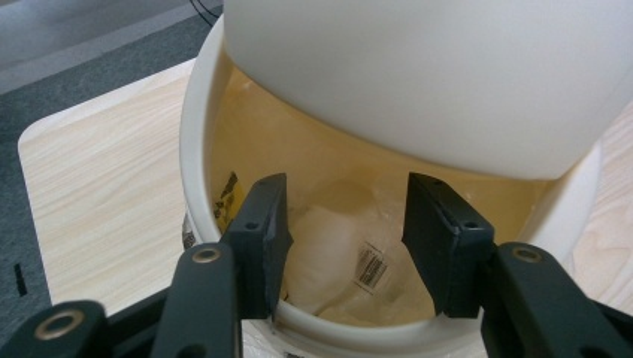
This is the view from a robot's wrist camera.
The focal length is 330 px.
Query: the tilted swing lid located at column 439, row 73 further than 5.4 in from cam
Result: Nope.
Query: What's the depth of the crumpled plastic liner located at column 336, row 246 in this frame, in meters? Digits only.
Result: 0.232
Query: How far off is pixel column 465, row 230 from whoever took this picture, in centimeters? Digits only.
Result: 7.2
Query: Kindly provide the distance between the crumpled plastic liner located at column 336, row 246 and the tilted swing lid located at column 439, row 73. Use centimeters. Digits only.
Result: 18.6
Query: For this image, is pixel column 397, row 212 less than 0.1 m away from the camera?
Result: Nope.
